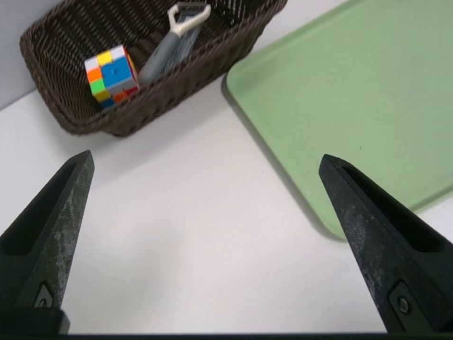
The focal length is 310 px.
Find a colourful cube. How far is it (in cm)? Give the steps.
Pixel: (110, 67)
Edge pixels: (90, 86), (134, 67)
Span in pixels = √((134 - 90)² + (86 - 67)²) = 48 px
Physical span ≈ 6.0 cm
Depth = focal length × physical span / span in pixels = 310 × 6.0 / 48 = 38.8 cm
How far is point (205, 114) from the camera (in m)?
0.41
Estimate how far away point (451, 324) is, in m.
0.06
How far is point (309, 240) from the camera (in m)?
0.33
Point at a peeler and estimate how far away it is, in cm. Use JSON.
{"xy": [162, 50], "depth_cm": 41.4}
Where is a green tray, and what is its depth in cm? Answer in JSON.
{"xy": [362, 91], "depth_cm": 36.9}
